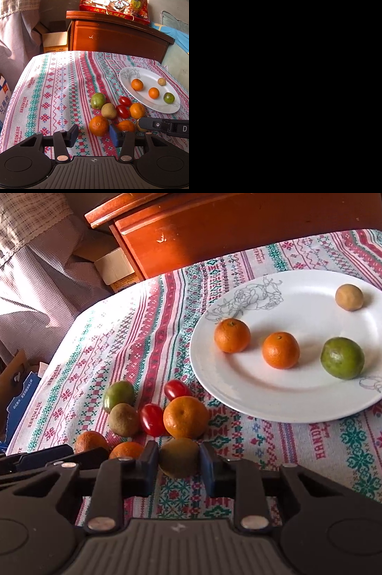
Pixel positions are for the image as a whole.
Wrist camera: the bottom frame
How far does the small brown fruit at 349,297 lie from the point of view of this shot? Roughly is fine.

191mm

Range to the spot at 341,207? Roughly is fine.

271mm

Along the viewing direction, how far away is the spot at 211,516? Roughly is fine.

145mm

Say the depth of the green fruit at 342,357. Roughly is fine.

153mm

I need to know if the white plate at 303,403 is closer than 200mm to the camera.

yes

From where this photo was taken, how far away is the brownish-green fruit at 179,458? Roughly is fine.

132mm

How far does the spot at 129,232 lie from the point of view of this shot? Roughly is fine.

358mm

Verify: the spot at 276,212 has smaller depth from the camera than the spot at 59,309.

yes

